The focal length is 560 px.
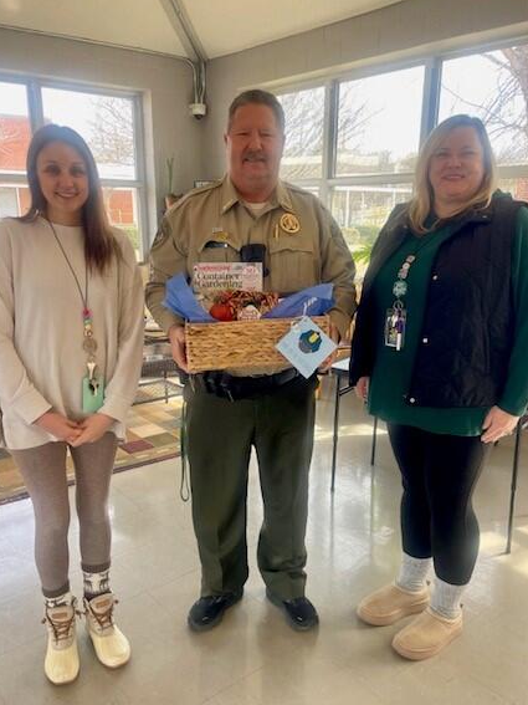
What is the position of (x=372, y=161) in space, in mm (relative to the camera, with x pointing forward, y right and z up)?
(4690, 901, 1592)

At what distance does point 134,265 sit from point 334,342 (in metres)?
0.60

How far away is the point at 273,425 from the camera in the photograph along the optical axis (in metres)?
1.66

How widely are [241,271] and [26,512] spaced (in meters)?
1.71

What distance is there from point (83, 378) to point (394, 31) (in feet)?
12.6

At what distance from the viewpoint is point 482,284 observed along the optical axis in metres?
1.38

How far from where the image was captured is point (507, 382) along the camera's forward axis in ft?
4.67

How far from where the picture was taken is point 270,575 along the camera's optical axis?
1.84 metres

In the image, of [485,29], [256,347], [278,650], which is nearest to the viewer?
[256,347]

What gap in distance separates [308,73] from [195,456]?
4178 millimetres

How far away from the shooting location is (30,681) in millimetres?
1554

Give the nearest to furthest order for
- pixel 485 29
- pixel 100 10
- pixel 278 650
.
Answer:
pixel 278 650, pixel 485 29, pixel 100 10

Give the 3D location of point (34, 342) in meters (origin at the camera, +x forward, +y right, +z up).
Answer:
(1.42, -0.58, 0.02)

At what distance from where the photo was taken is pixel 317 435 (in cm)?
351

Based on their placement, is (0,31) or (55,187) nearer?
(55,187)

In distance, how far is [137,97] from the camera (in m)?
5.70

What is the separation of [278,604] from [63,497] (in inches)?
32.1

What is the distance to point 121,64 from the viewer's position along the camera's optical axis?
5.36 metres

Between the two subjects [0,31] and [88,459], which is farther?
[0,31]

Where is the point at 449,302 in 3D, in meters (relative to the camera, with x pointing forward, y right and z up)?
(1.41, 0.47, 0.12)

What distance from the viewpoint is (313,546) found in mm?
2255

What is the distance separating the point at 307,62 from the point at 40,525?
4.47m
